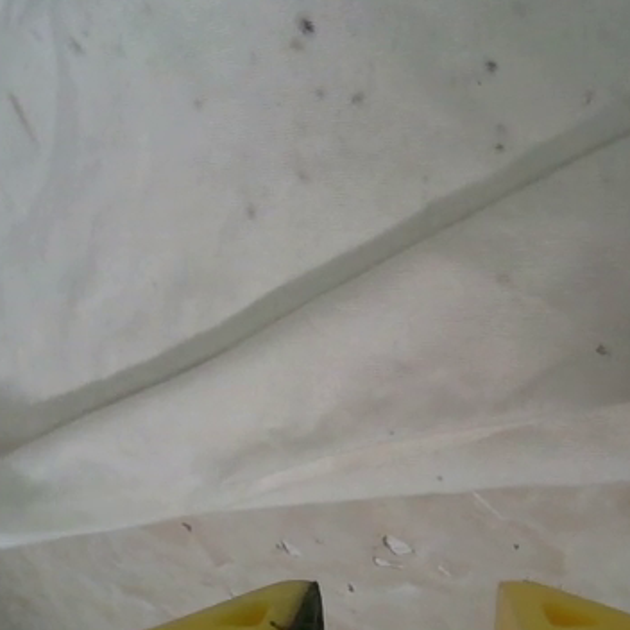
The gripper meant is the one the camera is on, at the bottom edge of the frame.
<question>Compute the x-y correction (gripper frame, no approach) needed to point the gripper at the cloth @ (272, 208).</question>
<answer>Left by 2.9 centimetres, then up by 3.3 centimetres.</answer>
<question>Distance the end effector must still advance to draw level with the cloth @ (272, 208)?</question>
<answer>~8.3 centimetres.</answer>
